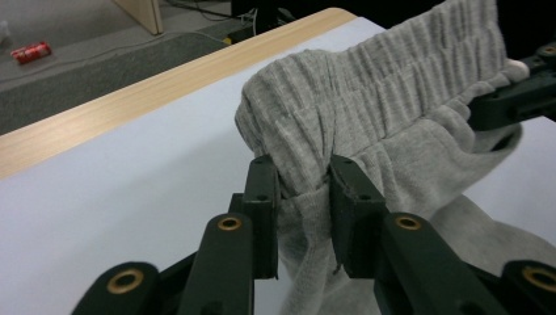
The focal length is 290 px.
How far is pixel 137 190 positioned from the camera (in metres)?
0.252

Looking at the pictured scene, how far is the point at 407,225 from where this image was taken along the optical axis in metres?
0.069

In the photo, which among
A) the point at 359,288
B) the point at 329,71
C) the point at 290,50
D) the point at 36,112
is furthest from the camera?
the point at 36,112

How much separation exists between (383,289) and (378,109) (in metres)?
0.089

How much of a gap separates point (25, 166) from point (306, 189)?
0.306 meters

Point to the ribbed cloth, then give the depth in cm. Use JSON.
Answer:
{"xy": [341, 106], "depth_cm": 12.4}

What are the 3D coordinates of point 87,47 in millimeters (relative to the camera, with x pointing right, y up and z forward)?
(-1044, 600, 1543)

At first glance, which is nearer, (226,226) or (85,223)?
(226,226)

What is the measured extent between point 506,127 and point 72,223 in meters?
0.314

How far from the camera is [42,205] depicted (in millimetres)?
233

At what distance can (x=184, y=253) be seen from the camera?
224mm

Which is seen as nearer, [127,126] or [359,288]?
[359,288]

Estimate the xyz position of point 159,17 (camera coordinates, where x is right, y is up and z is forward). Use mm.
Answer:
(-696, 819, 1654)

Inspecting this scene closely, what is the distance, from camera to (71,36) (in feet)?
5.211

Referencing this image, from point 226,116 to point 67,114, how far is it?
185 millimetres

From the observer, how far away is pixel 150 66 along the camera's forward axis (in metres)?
1.516

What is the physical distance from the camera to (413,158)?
0.133 metres

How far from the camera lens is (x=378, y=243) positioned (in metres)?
0.073
